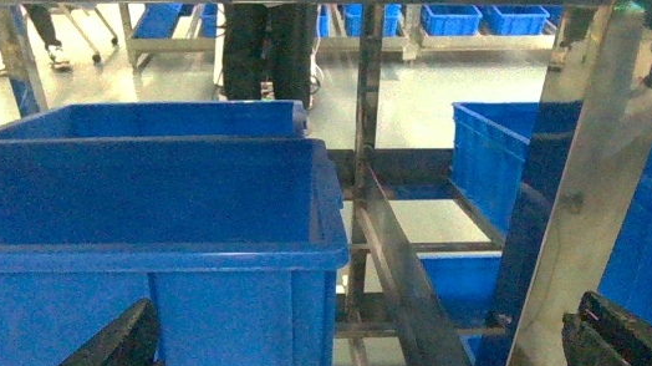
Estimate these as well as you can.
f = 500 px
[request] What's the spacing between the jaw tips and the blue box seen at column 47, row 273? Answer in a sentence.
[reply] The separation between the fingertips and the blue box seen at column 47, row 273 measures 13 inches.
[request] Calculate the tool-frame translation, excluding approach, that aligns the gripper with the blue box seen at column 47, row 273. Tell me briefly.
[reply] Move the gripper 8 inches left and 6 inches down.
